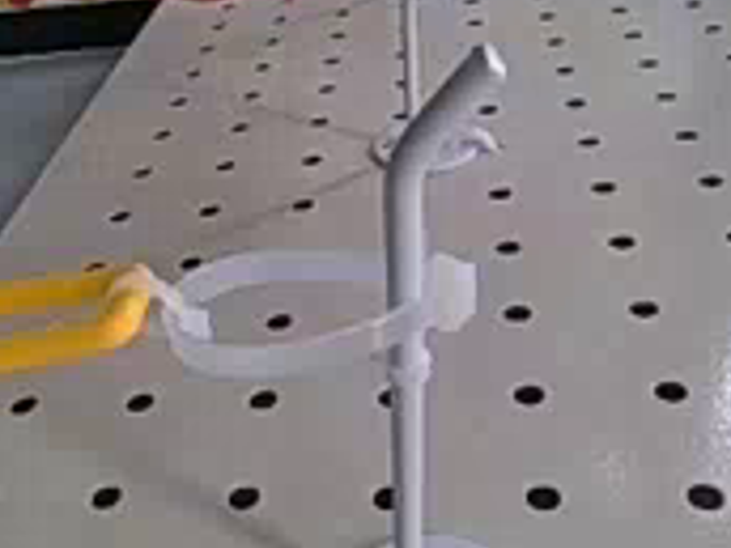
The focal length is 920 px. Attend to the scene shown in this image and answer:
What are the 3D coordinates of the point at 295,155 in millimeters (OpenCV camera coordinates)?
(-24, -39, 305)

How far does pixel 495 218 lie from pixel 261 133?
0.10m

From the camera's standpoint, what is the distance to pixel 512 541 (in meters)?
0.17

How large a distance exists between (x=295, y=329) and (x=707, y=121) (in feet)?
0.51

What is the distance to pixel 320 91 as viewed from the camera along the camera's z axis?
35.0cm

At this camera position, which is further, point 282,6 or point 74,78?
point 74,78

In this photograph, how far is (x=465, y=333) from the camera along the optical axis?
220 millimetres

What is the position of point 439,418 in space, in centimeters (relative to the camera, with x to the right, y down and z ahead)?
(1.5, 3.1, 19.7)

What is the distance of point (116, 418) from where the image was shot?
0.20 m

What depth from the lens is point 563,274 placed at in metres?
0.24

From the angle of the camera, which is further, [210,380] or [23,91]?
[23,91]

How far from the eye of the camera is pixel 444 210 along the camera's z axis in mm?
267

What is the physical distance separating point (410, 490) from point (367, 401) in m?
0.07

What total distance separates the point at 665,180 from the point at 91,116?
0.690ft

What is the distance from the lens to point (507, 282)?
236 mm

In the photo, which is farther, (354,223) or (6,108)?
(6,108)

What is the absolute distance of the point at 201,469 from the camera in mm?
189
